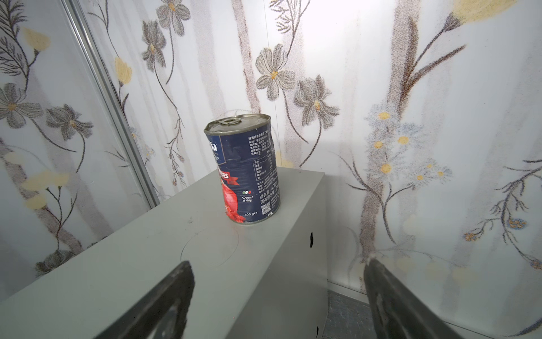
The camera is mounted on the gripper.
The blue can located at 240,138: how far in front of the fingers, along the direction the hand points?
4.7 inches.
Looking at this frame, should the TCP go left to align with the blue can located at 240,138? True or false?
True.
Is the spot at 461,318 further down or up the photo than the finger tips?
Down.
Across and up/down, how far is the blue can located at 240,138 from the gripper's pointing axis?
Left: 1.4 inches, up: 0.9 inches.
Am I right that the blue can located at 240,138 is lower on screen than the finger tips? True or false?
False.
